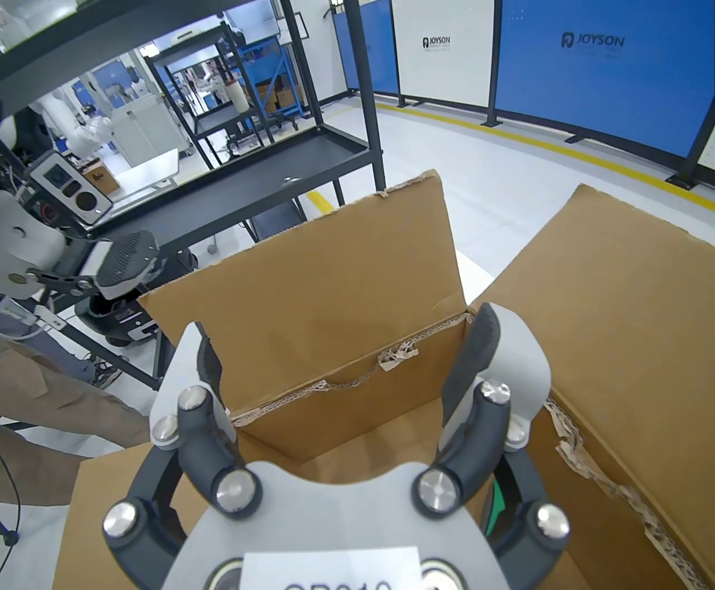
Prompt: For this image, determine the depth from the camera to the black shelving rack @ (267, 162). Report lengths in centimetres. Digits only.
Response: 64.9

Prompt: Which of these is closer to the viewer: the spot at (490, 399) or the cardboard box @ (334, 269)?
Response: spot at (490, 399)

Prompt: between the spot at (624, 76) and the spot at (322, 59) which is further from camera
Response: spot at (322, 59)

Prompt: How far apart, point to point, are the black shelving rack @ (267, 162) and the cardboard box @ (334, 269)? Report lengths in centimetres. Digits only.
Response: 58.4

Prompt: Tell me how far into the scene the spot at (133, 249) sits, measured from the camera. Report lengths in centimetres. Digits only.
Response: 20.0

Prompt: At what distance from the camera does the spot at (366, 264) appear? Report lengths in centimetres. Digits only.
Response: 20.0

